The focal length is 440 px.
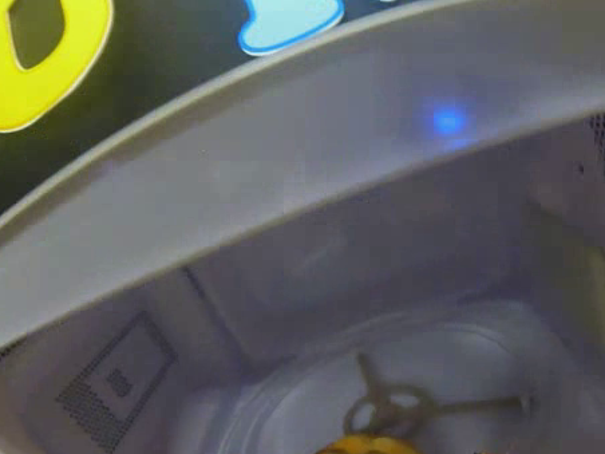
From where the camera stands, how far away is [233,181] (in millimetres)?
83

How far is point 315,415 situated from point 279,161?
0.253 meters

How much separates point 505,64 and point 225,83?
5.0 centimetres

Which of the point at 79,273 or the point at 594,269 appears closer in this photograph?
the point at 79,273

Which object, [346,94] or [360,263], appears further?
[360,263]

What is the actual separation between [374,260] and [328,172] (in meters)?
0.287

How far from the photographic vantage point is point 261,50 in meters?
0.418

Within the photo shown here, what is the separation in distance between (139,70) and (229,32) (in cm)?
11.0

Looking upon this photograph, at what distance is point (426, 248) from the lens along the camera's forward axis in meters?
0.344

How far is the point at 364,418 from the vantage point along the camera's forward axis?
0.249 meters

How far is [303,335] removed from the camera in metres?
0.376

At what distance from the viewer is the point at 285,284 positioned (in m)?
0.374

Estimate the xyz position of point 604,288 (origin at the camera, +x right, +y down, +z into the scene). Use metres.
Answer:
(0.139, 0.028, 0.167)

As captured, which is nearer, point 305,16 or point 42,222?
point 42,222

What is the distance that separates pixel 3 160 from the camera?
0.492 meters

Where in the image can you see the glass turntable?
(430,387)

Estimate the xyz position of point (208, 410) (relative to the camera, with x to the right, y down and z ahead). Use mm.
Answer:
(-80, 163, 316)

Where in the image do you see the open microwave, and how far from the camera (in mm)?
(350,145), 78 mm

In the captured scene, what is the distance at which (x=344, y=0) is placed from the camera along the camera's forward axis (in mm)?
388
